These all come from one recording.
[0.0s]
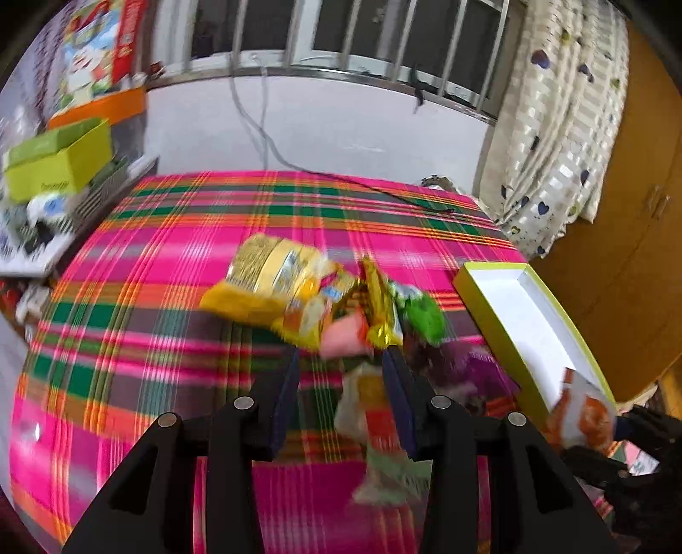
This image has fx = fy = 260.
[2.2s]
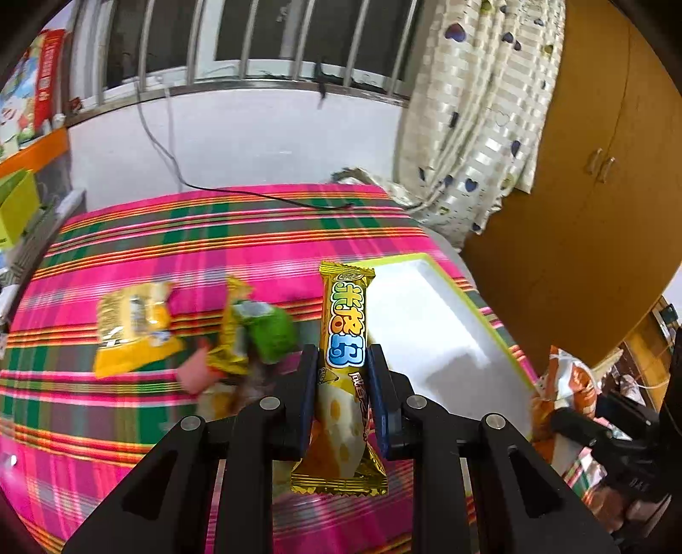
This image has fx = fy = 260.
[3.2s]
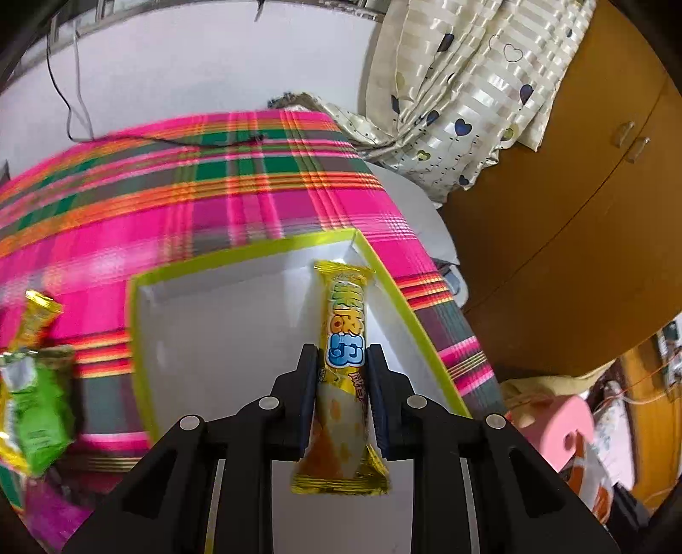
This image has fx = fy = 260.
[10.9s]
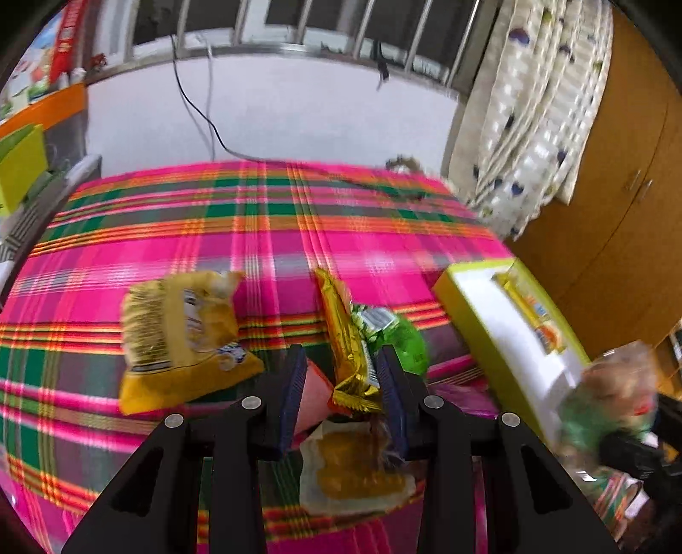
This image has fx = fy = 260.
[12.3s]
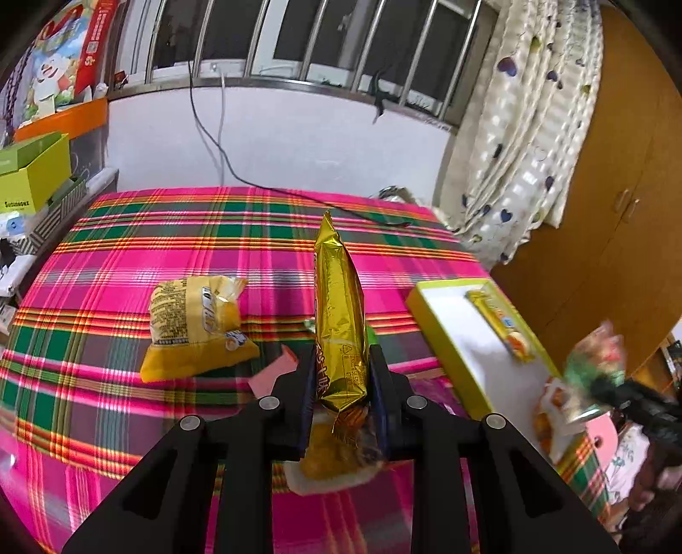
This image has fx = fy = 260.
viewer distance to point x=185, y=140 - 0.521 meters.
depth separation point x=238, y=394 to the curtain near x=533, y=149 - 0.388 meters.
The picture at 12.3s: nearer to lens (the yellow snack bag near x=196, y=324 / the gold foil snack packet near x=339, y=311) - The gold foil snack packet.
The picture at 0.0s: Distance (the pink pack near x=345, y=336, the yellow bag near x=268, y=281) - 0.075 meters.
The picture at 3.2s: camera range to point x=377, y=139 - 0.546 meters.
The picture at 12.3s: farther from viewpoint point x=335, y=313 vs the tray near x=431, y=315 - The tray near x=431, y=315.
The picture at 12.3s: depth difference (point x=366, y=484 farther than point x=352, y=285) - 0.030 meters.
